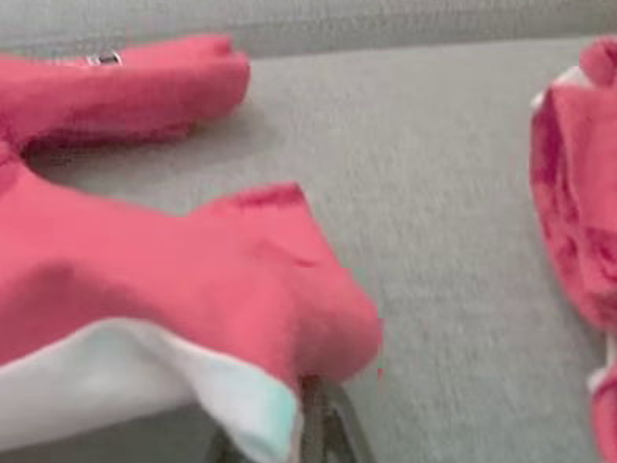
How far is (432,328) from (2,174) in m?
0.132

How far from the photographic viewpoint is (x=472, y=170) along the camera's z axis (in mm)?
254

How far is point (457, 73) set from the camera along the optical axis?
331mm

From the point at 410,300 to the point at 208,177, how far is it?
0.088m

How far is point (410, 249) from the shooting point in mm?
219

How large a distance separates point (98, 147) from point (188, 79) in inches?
1.57

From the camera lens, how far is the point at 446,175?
25.1cm

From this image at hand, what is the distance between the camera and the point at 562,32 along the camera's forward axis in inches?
20.61

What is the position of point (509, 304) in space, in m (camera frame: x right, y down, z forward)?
(0.051, 0.019, 0.198)

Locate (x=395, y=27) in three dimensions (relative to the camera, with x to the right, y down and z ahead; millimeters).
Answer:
(54, -126, 514)

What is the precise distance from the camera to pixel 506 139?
10.68 inches

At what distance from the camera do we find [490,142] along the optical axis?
270 mm

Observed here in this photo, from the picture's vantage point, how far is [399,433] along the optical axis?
0.540 feet

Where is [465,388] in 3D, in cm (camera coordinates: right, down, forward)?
(3.6, 3.6, 17.5)

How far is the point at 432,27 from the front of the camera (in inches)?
20.26

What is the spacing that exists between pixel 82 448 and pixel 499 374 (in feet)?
0.315

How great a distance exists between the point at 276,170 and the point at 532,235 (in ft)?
0.278
